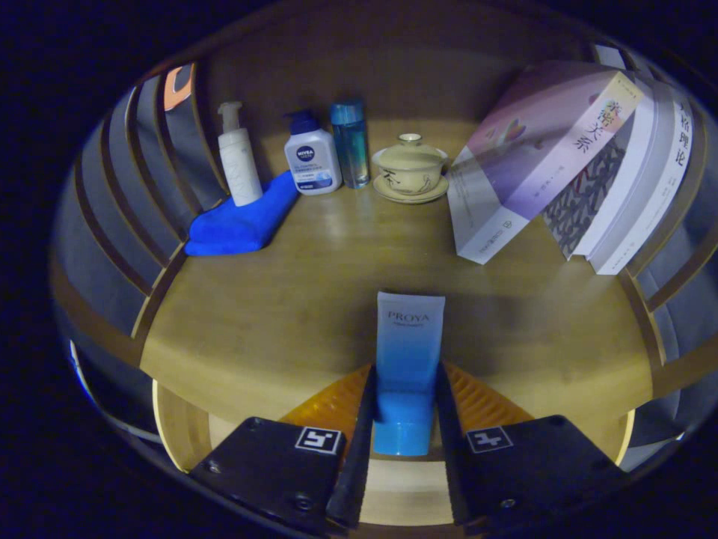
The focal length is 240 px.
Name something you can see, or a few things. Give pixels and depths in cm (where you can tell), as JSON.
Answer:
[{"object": "wooden countertop", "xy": [283, 314], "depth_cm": 18.3}, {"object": "open drawer", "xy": [403, 486]}, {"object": "white pump bottle", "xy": [238, 156], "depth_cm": 27.1}, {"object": "blue tube", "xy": [407, 352], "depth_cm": 11.8}, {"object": "folded blue cloth", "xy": [242, 221], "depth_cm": 25.5}, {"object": "lidded tea bowl", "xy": [410, 169], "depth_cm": 21.7}]

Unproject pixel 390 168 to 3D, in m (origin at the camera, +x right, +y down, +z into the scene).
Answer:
(0.027, -0.117, 0.222)

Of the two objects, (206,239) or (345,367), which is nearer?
(345,367)

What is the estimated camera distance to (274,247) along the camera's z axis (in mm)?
244

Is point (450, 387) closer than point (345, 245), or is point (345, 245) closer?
point (450, 387)

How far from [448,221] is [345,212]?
11.3cm

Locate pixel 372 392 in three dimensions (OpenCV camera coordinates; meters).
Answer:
(0.004, 0.074, 0.111)

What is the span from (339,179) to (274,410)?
304mm

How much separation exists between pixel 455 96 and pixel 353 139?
0.141 meters

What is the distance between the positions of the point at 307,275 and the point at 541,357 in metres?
0.197

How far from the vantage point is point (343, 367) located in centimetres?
14.5

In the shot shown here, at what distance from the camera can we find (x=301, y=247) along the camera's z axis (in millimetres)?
236

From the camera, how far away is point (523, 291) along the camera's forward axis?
152 mm

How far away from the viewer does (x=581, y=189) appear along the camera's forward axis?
0.417ft

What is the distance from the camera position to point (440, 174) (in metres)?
0.250

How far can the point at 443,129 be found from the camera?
0.238 meters

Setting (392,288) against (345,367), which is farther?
(392,288)

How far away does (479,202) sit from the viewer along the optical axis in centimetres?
15.7
